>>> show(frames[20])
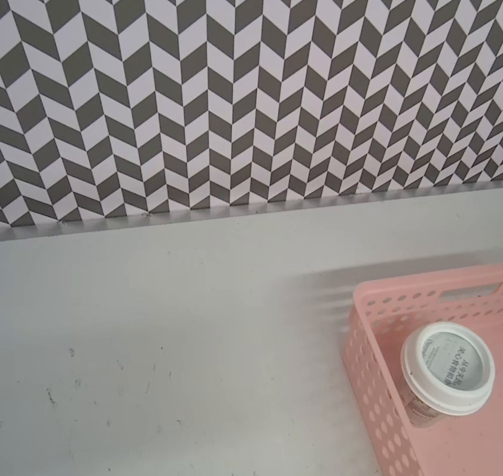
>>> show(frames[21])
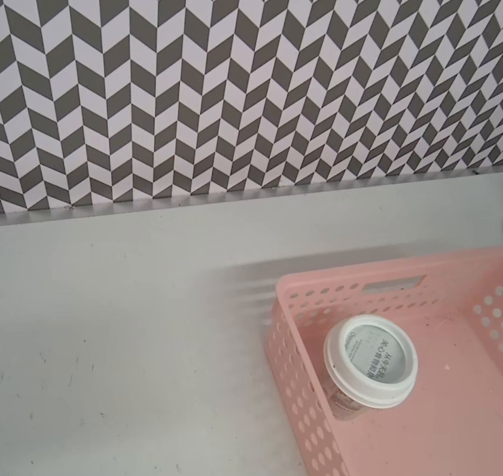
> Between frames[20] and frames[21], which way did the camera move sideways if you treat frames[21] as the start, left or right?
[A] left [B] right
A
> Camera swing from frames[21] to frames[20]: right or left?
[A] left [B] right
A
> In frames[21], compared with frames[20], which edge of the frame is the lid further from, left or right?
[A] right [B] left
A
